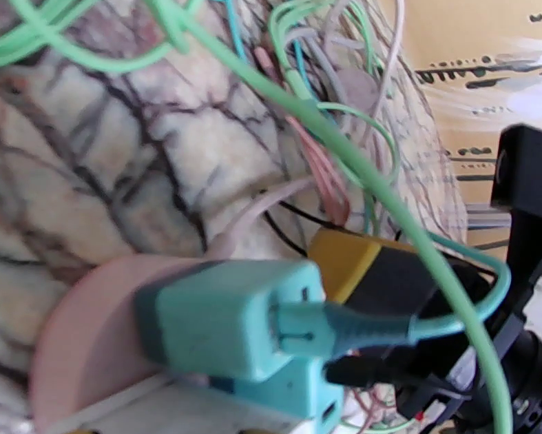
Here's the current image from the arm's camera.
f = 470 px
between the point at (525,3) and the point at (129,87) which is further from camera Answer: point at (525,3)
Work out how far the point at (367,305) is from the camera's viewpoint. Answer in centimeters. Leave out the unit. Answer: 19.3
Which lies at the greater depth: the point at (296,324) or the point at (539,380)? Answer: point at (539,380)
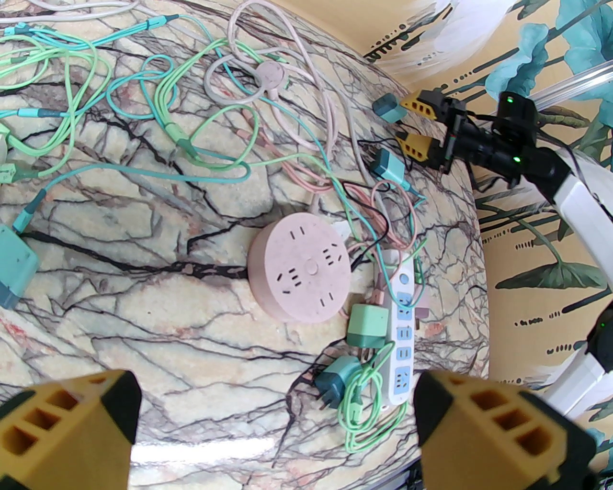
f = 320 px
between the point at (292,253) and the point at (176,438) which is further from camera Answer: point at (292,253)
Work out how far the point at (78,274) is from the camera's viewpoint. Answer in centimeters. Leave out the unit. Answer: 19.5
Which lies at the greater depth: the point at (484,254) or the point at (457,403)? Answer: point at (484,254)
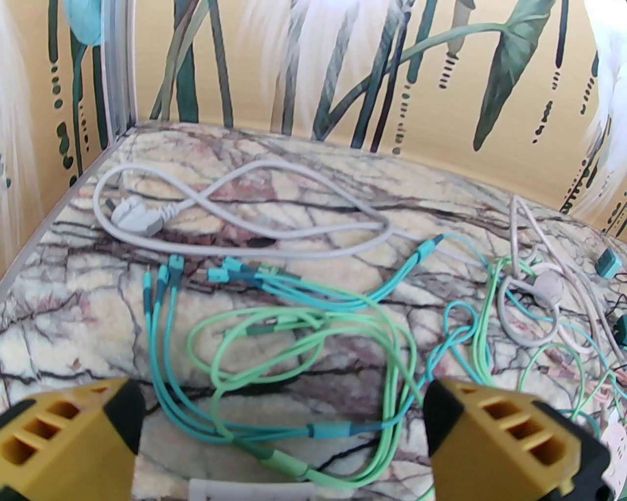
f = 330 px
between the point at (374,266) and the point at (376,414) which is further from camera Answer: point at (374,266)
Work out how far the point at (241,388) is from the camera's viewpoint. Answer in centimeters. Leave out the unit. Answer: 17.3
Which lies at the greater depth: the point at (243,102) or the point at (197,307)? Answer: point at (243,102)
